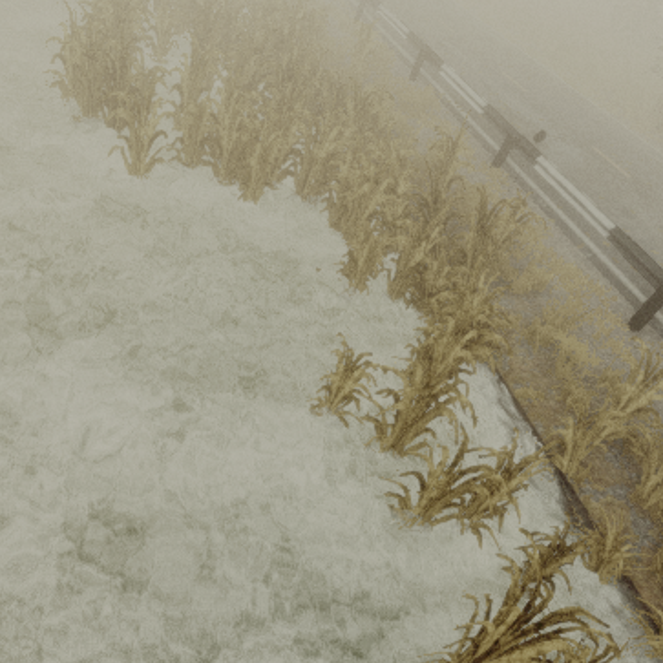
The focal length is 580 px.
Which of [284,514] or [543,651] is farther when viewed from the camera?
[284,514]

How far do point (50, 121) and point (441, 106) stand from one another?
389 inches

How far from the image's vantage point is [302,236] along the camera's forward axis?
32.1 feet

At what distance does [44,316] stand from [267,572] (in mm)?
3950

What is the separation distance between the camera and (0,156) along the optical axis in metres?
8.74

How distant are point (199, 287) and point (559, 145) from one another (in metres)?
11.4

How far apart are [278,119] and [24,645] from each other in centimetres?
795

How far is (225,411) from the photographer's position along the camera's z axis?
6694 mm

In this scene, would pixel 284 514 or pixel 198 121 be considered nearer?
pixel 284 514

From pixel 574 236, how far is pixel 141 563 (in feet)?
32.7

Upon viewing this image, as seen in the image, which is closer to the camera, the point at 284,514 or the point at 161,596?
the point at 161,596

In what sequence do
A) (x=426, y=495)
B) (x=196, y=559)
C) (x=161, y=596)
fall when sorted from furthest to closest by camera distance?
1. (x=426, y=495)
2. (x=196, y=559)
3. (x=161, y=596)

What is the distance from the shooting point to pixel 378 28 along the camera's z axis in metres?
19.3

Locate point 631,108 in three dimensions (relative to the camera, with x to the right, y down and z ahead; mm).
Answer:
(10183, -7695, 20504)

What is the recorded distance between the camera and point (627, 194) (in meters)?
14.0

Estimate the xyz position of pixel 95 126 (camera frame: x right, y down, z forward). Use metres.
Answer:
(-4.31, -3.75, 10.26)

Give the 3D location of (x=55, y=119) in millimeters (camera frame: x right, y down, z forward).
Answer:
(-4949, -3805, 10007)

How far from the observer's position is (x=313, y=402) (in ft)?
23.7

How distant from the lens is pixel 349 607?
556cm

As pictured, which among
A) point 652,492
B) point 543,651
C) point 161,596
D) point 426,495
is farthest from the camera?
point 652,492

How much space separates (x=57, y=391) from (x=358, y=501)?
346 centimetres

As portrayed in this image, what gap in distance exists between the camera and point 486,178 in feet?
41.5

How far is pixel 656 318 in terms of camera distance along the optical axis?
10165 millimetres
